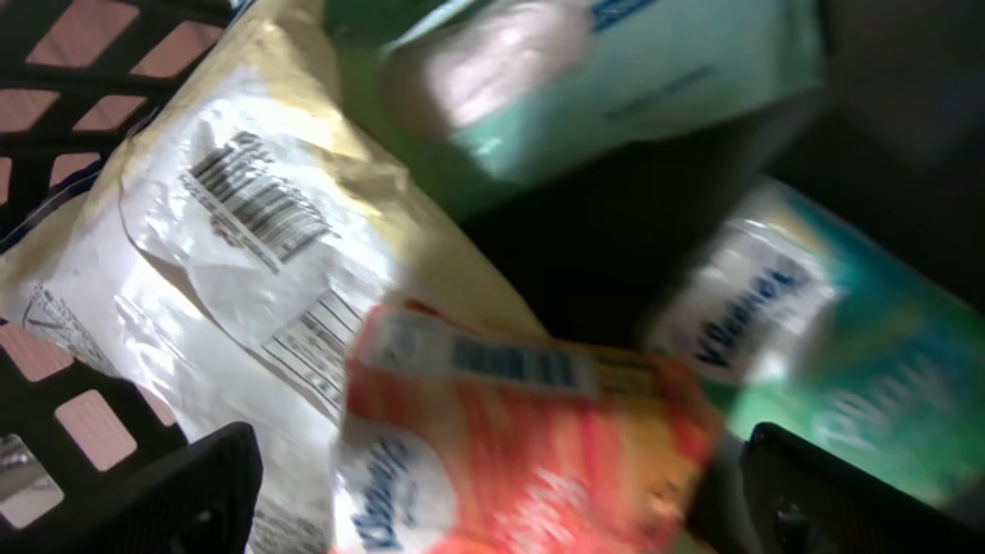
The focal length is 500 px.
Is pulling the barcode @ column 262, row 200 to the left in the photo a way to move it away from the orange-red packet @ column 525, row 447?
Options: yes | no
yes
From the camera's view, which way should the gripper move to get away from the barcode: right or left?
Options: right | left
right
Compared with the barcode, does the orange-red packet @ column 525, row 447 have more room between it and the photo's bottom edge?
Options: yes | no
no
